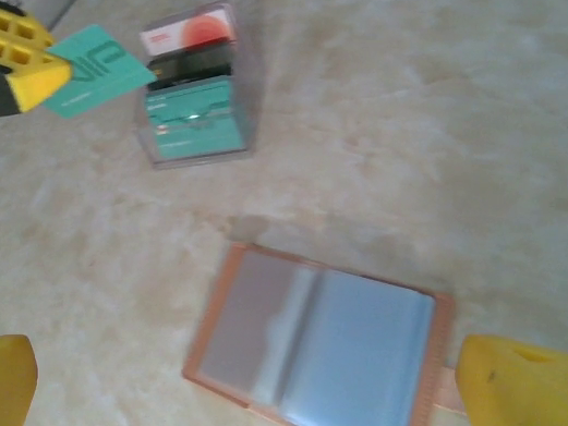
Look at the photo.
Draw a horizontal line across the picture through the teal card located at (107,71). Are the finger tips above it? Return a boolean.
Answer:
False
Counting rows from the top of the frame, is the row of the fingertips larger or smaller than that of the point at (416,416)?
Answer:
Smaller
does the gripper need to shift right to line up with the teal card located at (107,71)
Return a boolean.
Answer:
False
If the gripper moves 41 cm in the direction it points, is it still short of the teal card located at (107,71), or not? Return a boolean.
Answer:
False
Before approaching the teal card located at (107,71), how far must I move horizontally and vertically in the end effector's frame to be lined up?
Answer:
Left by 8.4 cm, then up by 2.7 cm
